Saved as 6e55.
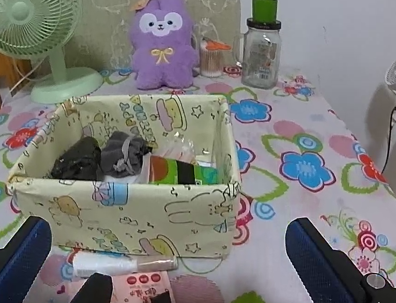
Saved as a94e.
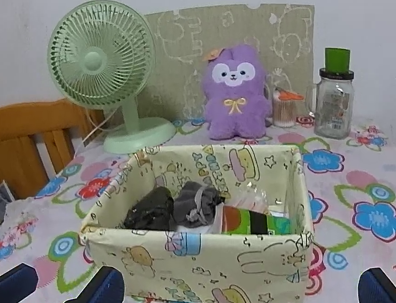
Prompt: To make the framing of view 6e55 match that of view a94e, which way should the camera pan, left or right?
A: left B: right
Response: A

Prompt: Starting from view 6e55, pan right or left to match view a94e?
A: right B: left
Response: B

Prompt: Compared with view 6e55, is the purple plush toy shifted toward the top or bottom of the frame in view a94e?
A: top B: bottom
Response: B

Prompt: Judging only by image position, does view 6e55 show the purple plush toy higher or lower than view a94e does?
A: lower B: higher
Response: B

